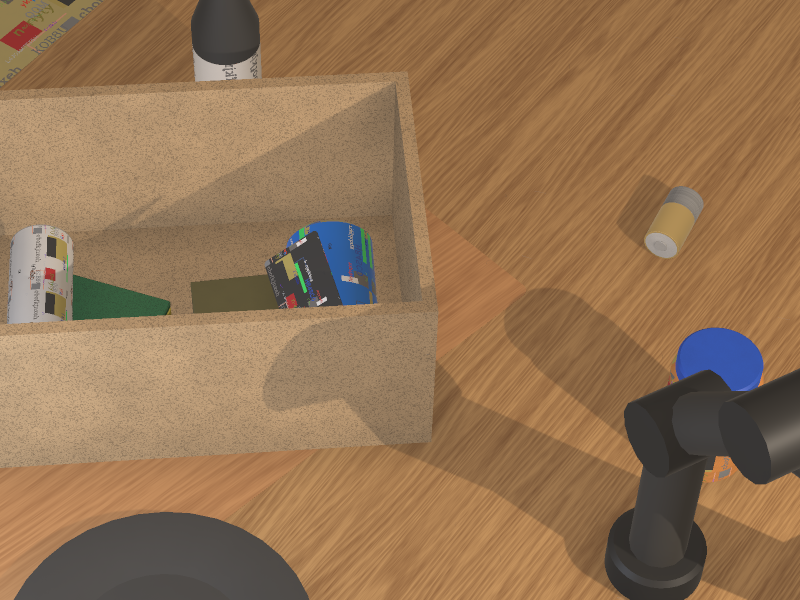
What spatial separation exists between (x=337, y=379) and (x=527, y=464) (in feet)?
0.59

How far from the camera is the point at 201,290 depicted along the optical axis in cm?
174.6

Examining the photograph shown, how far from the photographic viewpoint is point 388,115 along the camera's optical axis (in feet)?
5.78

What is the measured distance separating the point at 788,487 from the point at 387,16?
641 millimetres

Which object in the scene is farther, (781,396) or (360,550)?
(360,550)

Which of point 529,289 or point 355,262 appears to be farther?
point 529,289

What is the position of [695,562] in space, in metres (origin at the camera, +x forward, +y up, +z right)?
(1.597, -0.202, 0.227)

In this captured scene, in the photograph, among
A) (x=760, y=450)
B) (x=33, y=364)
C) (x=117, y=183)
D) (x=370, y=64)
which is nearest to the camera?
(x=760, y=450)

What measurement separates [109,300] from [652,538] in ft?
1.67

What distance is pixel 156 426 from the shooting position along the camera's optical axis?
1.66 meters

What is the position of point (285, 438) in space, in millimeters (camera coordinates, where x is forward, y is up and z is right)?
(1685, -112, -93)

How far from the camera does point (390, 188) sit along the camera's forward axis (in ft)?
6.01

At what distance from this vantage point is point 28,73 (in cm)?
197.0

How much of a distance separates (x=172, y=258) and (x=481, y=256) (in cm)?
27.2

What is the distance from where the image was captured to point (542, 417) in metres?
1.73

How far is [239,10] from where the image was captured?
179.0 cm

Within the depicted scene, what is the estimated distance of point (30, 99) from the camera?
1.71 meters
